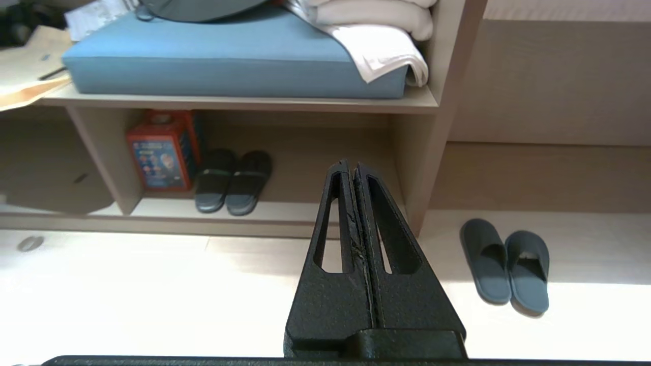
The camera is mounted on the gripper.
Would you say the point at x=208, y=134 lies more than 0.67 m from where the camera is? Return JSON.
Answer:
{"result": true}
dist the point at x=540, y=257 to the point at x=208, y=134 (m)? Return JSON.
Answer:
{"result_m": 1.126}
From the point at x=489, y=286, how far is the point at x=218, y=246 (m)? Return JSON.
Answer:
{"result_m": 0.732}
Is distance camera to the point at x=533, y=145 smaller than 1 m? Return JSON.
Answer:
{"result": false}
Looking at this photo, what's the depth of the point at x=540, y=257 (m)? Return JSON.
Answer:
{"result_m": 0.863}
Need depth of the point at x=325, y=108 from the camera. I need it in m. Return JSON.
Answer:
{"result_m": 0.696}
What's the depth to the point at x=149, y=191 (m)? Return JSON.
Answer:
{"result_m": 0.977}
